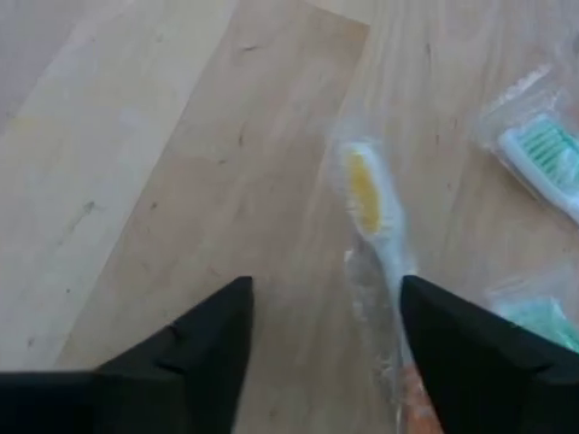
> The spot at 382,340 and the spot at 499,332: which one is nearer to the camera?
The spot at 499,332 is closer.
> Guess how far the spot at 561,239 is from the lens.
About 12.3 cm from the camera.
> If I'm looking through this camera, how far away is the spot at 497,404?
Looks like 6.4 cm.
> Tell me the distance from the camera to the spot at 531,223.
Close to 12.3 cm.
